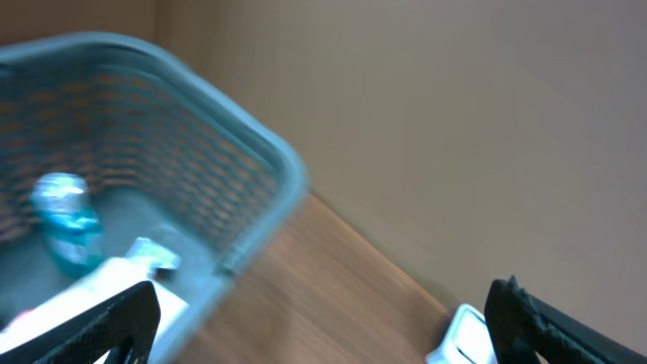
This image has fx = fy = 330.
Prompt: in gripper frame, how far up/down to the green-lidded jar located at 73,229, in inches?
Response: down: 4.9 in

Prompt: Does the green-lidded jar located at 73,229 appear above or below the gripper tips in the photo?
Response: above

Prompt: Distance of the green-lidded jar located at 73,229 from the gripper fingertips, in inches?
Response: 14.4 in

